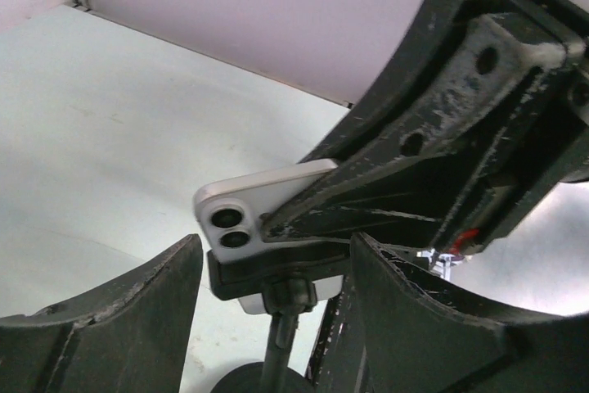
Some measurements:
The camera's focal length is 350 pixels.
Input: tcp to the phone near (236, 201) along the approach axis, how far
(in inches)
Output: About 0.4 inches along the axis.
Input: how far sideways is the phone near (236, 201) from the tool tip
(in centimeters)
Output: Maybe 1.5 centimeters to the left.
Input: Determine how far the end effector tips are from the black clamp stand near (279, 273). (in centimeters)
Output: Distance is 3.7 centimeters.
